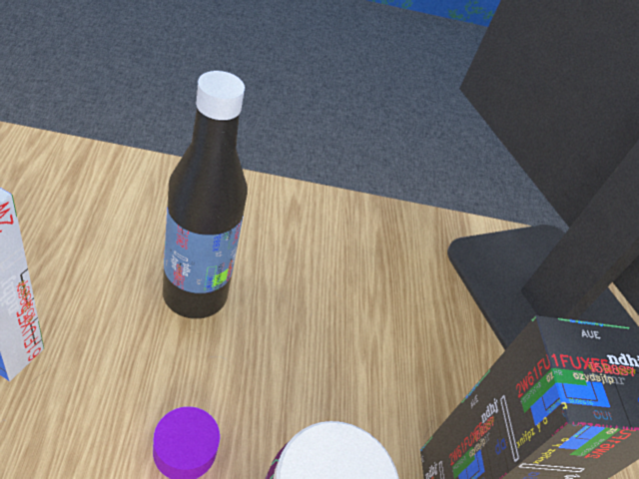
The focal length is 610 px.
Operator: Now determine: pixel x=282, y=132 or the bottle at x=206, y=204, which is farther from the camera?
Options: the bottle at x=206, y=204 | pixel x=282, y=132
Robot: pixel x=282, y=132
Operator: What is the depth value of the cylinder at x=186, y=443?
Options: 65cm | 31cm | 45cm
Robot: 45cm
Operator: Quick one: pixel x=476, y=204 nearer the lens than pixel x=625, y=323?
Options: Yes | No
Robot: No
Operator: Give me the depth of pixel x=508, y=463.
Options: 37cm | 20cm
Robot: 37cm
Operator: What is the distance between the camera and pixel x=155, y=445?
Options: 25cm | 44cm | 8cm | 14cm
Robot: 44cm
